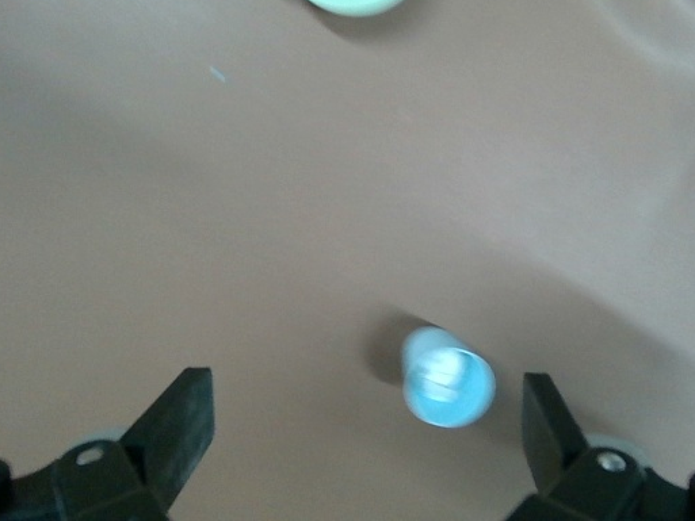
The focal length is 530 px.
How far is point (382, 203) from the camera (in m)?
0.53
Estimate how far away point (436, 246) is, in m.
0.55
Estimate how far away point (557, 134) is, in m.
0.55
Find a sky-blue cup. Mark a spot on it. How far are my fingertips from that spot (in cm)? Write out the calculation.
Where the fingertips would meet: pixel (368, 400), depth ≈ 16.4 cm
Sky-blue cup: pixel (449, 384), depth ≈ 49.7 cm
Forward = object depth - fingertip depth = 49.7 - 16.4 = 33.3 cm
Right of the fingertips ≈ 5.6 cm
Down from the fingertips ≈ 11.1 cm
Total distance = √(forward² + right² + down²) = √(33.3² + 5.6² + 11.1²) = 35.5 cm
